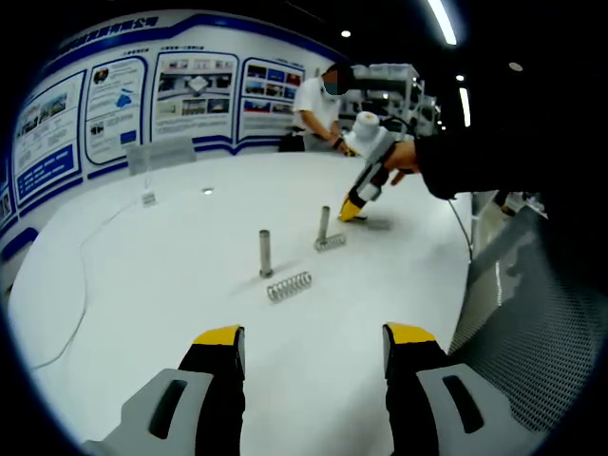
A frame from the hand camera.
The straight-line distance between the surface at (220,292) and the surface at (396,88) is one hundred sixteen inches.
The Euclidean distance from the surface at (249,104) to the surface at (203,218) measures eighty-nine inches.
The surface at (396,88) appears at a camera distance of seventy-eight inches.
